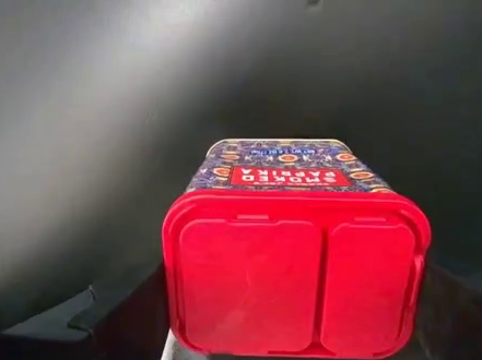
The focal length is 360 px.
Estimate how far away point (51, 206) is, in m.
0.15
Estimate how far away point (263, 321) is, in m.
0.09
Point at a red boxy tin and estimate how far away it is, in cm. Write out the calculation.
Position in the image: (297, 240)
Opposite edges: (162, 243), (426, 251)
Apparent size = sqrt((426 - 162)^2 + (251 - 243)^2) = 264 px
True size: about 6.3 cm
Depth = focal length * true size / apparent size = 360 * 6.3 / 264 = 8.6 cm
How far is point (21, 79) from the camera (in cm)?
13.6
